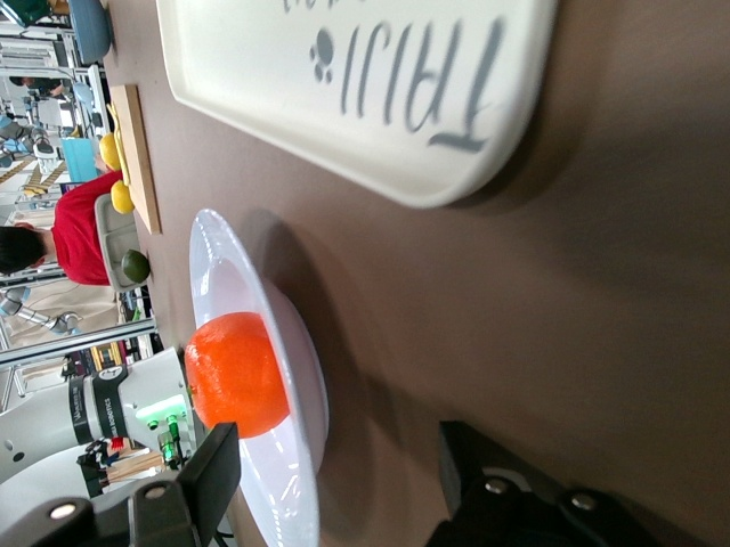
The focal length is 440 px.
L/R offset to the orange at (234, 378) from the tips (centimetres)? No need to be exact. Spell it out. Six centimetres left.
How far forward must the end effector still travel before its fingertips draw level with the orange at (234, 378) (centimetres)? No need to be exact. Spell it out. Seven centimetres.
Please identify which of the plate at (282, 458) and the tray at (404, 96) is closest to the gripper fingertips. The tray.
